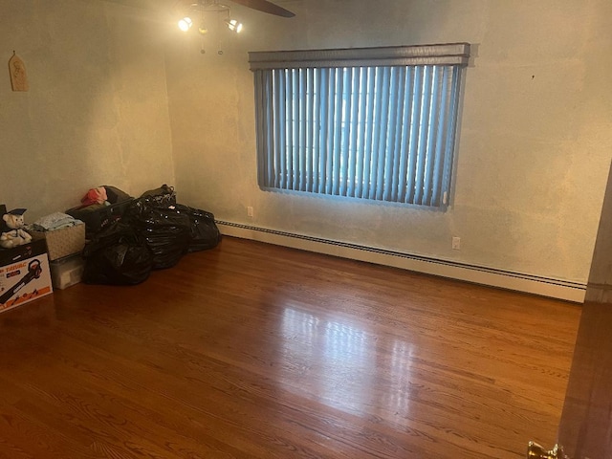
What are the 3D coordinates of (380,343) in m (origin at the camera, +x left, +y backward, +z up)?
(-0.49, -2.96, -0.75)

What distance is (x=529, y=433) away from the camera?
2.18m

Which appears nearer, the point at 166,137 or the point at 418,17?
the point at 418,17

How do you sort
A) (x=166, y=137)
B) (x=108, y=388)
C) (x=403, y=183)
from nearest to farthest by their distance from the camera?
(x=108, y=388), (x=403, y=183), (x=166, y=137)

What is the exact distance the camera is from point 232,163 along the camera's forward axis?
484cm

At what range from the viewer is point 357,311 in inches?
134

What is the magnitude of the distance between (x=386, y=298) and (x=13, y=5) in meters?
3.70

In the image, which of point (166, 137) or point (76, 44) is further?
point (166, 137)

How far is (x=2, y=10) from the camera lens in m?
3.40

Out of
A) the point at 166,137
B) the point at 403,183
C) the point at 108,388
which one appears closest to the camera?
the point at 108,388

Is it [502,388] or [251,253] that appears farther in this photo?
[251,253]

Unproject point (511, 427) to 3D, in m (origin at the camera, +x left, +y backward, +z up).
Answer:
(-1.01, -2.22, -0.98)

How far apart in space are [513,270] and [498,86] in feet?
4.83

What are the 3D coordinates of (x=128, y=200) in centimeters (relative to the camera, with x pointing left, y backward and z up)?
(174, -441, 29)

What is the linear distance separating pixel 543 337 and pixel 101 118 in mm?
4216

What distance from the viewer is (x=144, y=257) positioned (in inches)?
153

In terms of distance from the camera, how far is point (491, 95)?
3467 millimetres

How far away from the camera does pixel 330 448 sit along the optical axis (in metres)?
2.09

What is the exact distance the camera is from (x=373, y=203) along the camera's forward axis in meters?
4.17

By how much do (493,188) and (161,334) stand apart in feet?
9.09

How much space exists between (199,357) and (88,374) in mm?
631

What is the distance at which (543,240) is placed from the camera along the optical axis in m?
3.54

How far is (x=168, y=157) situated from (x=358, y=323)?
10.2ft
